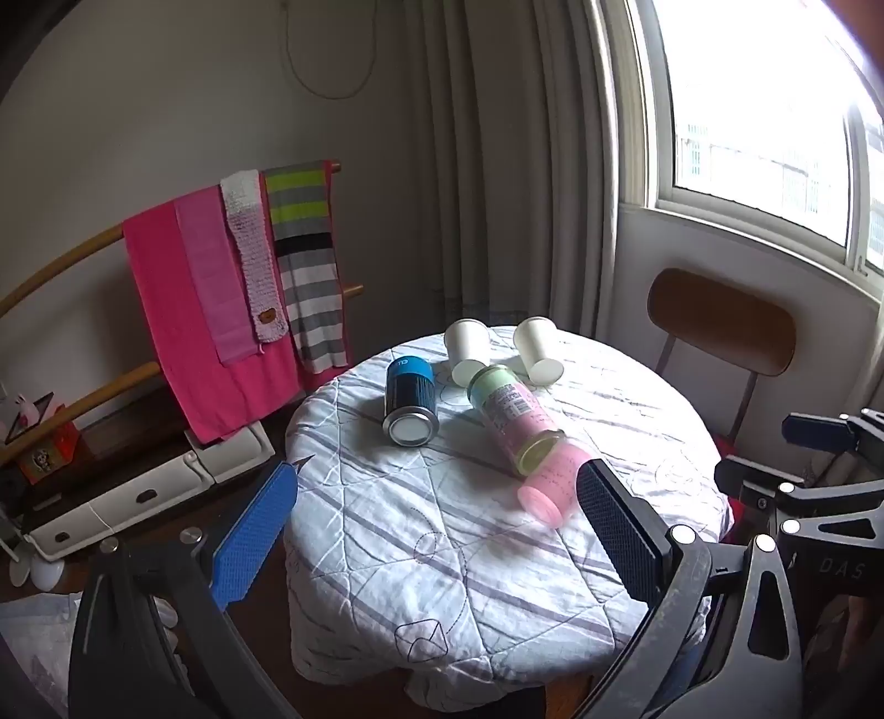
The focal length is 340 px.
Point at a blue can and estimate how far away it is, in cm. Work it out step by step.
Location: (409, 402)
Edge pixels: (385, 400), (435, 400)
Size in the image = 435 − 385 = 50 px
True size ≈ 5.9 cm
Depth = focal length × true size ÷ size in the image = 340 × 5.9 ÷ 50 = 40.1 cm
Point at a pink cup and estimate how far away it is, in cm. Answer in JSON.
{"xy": [547, 495], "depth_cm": 26.3}
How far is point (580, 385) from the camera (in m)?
0.468
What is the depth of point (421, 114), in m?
1.198
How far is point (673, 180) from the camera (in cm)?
74.7
